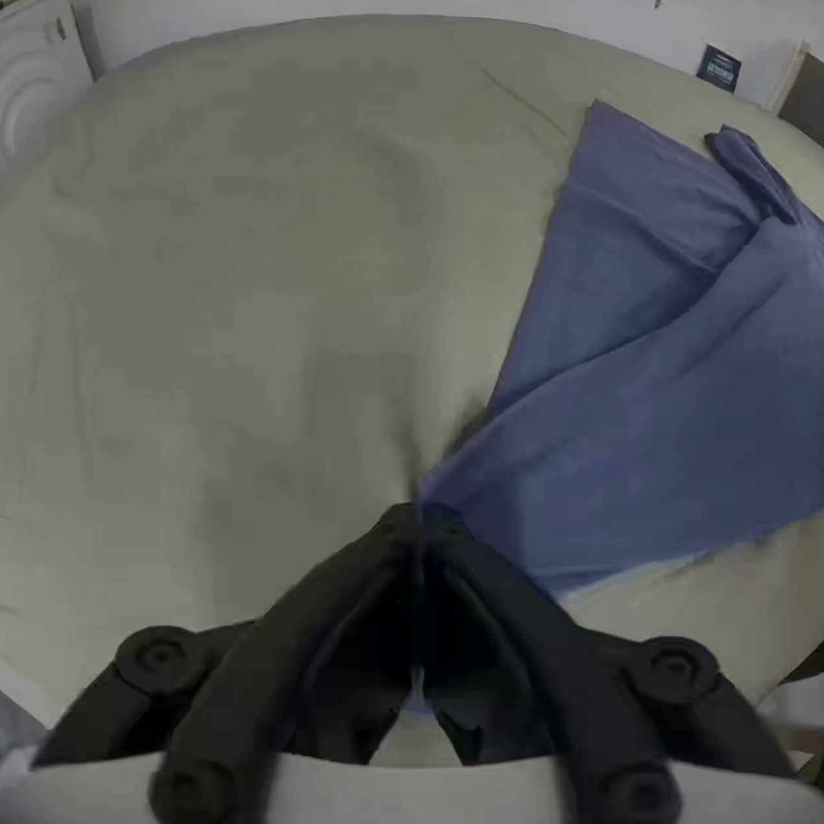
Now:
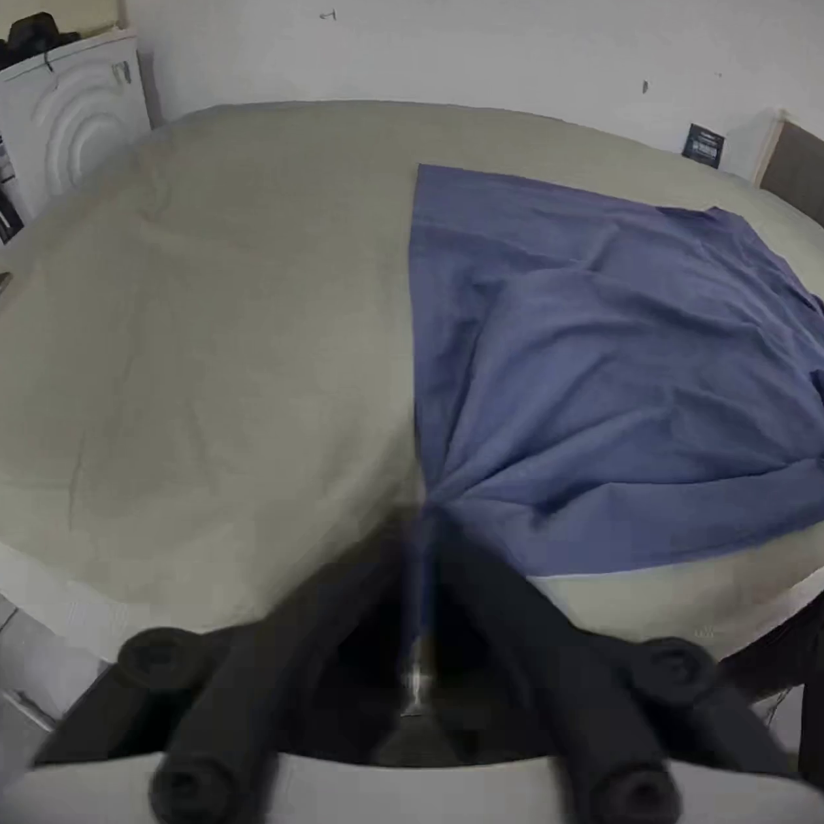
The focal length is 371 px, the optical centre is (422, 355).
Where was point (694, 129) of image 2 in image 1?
[710, 50]
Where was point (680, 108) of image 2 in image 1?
[696, 29]
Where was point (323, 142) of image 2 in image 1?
[284, 59]
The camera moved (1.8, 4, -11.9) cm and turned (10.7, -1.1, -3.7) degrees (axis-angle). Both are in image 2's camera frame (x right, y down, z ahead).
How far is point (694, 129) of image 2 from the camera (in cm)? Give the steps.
In image 1: (710, 50)
Lens distortion: too large to triangulate
Depth ≈ 90.6 cm
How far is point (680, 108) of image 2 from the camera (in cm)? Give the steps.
In image 1: (696, 29)
Lens distortion: too large to triangulate
Depth ≈ 86.8 cm
